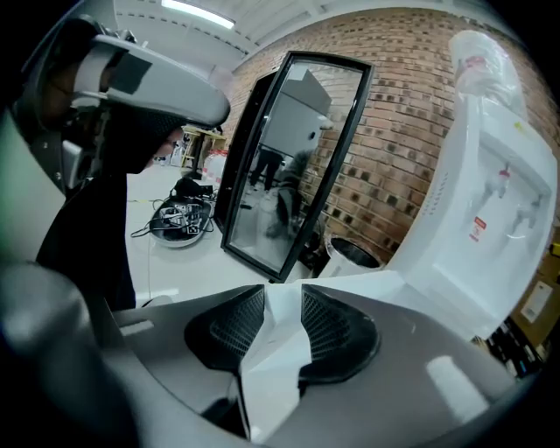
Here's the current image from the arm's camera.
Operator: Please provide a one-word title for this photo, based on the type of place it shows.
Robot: Workshop
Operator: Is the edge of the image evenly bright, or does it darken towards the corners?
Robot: The image darkens towards the corners, which appear almost black.
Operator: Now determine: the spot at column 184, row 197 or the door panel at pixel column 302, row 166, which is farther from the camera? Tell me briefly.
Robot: The spot at column 184, row 197 is further away.
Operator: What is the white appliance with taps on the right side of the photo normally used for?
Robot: It is normally used for dispensing drinking water.
